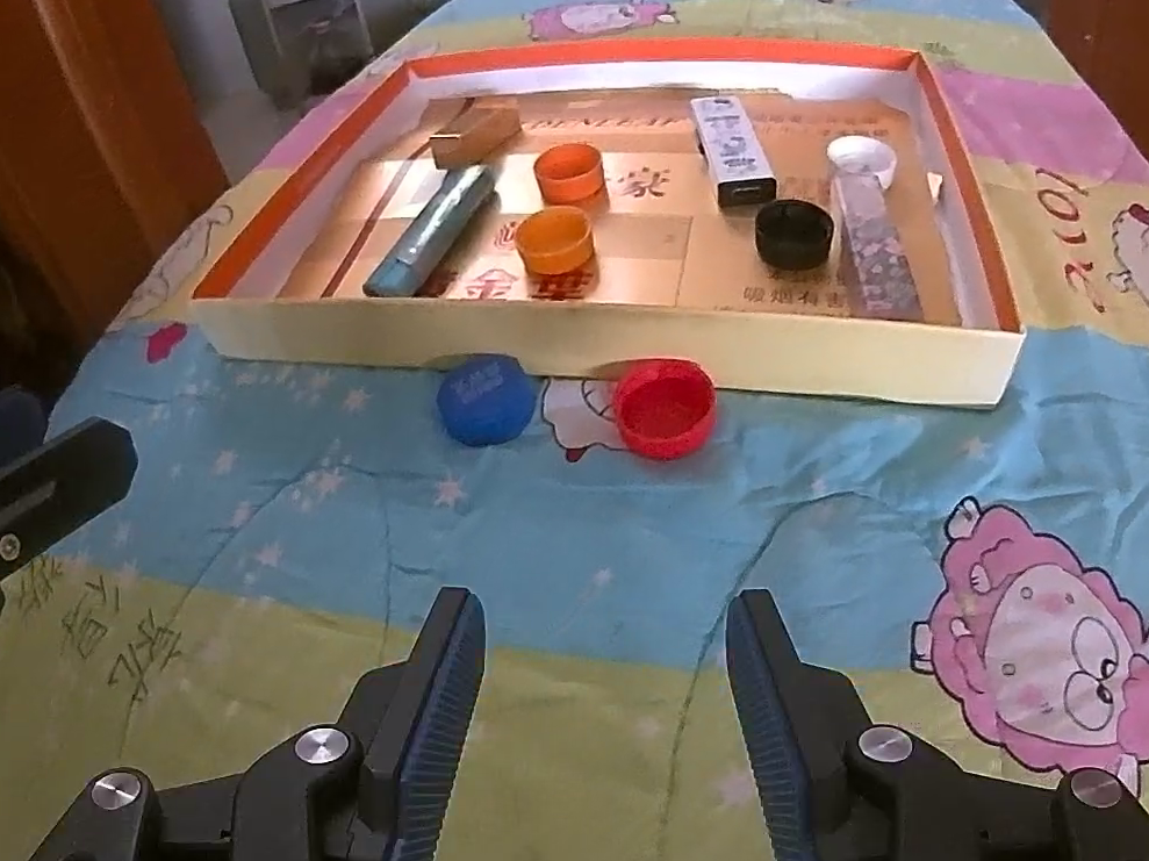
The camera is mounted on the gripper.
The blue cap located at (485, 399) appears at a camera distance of 21.9 centimeters.
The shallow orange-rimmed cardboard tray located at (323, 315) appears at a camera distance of 23.6 centimeters.
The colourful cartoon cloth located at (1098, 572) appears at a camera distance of 16.5 centimeters.
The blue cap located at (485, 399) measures 3.1 centimeters across.
